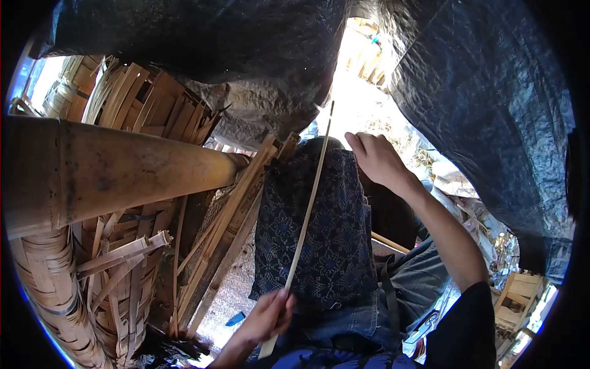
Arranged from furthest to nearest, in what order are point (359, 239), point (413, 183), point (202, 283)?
1. point (202, 283)
2. point (359, 239)
3. point (413, 183)

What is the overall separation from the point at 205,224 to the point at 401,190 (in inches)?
19.00

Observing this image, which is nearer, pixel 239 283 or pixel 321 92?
pixel 321 92

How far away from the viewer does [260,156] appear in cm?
42.8

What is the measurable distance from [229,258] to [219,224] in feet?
0.323

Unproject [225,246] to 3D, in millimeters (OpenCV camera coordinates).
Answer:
(-174, 183, 453)

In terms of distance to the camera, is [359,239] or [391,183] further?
[359,239]

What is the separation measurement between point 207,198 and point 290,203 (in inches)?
11.14

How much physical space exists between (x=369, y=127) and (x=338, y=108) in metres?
0.211

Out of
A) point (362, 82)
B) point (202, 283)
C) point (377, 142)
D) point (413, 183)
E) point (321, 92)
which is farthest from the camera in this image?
point (362, 82)

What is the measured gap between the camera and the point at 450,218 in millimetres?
213

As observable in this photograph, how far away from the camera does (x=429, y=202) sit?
235 mm

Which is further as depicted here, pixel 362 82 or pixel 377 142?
pixel 362 82

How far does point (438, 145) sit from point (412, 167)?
0.548 metres

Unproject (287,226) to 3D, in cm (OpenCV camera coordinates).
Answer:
(-0.8, 9.3, 34.3)

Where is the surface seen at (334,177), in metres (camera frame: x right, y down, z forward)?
(0.087, 0.002, 0.373)

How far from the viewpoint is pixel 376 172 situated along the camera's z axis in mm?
293

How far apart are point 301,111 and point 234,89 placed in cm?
25.6

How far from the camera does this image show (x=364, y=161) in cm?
30.5

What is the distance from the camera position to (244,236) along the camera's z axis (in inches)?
17.95

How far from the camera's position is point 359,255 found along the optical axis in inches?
13.26

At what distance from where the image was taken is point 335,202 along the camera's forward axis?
355 mm

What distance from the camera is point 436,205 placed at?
0.755ft
